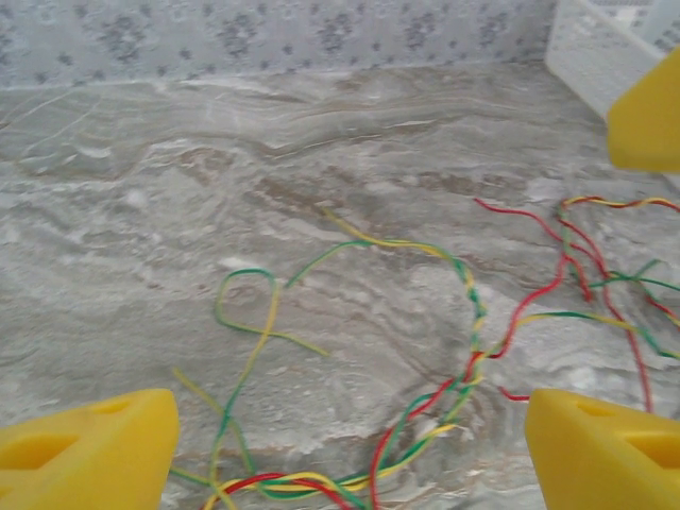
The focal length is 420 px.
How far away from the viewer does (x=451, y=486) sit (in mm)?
253

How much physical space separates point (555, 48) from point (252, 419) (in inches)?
23.33

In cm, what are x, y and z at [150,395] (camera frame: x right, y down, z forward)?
(-4.0, 2.9, 8.4)

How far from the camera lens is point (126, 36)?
0.419m

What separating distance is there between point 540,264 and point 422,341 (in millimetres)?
145

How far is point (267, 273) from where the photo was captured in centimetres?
32.2

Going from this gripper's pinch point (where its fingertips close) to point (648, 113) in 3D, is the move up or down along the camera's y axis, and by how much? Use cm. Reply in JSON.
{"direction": "up", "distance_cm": 7.0}

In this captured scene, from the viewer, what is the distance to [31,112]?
15.20 inches

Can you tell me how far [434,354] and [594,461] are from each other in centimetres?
23.9

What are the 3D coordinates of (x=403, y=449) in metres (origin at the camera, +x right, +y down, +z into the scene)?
(0.037, 0.122, 0.261)

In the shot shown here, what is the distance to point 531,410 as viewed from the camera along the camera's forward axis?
0.299 ft

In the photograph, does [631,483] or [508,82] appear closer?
[631,483]

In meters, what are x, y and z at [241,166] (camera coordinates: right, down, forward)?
(-0.096, -0.083, 0.386)

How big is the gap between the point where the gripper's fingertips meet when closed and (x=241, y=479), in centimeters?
18.3

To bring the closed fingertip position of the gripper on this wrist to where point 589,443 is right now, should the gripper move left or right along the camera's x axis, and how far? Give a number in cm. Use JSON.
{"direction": "right", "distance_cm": 4.0}

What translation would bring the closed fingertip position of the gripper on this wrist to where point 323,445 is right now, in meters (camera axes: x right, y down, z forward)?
(-0.015, 0.082, 0.163)

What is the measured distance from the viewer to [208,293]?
305 mm

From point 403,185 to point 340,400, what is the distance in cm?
21.7

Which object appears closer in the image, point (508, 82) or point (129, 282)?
point (129, 282)

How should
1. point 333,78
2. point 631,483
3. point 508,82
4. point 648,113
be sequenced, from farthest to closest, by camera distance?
point 508,82, point 333,78, point 648,113, point 631,483

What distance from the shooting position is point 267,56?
0.489m

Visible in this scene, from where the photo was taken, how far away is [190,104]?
42.7 centimetres

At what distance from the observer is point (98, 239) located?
0.317 metres

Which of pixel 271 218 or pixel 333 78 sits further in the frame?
pixel 333 78

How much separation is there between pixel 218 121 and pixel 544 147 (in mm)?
363

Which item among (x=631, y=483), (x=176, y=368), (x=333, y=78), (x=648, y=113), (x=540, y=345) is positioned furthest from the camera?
(x=333, y=78)

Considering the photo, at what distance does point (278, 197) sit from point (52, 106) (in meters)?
0.240
